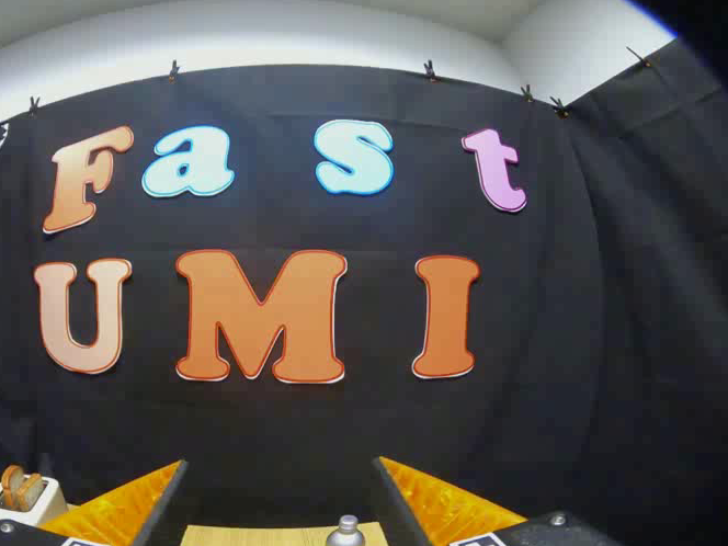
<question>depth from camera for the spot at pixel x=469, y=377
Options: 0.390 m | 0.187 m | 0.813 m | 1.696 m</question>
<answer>0.813 m</answer>
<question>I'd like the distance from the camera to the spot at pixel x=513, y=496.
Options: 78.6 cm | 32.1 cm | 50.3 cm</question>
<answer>78.6 cm</answer>
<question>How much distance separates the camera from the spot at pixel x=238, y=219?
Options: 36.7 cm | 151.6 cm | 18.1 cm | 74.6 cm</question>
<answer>74.6 cm</answer>
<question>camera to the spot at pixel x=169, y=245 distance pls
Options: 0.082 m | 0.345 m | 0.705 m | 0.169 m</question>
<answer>0.705 m</answer>
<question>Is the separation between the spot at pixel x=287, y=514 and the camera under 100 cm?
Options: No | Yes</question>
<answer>Yes</answer>
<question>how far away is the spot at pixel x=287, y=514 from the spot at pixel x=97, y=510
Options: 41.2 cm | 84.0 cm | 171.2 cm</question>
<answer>84.0 cm</answer>
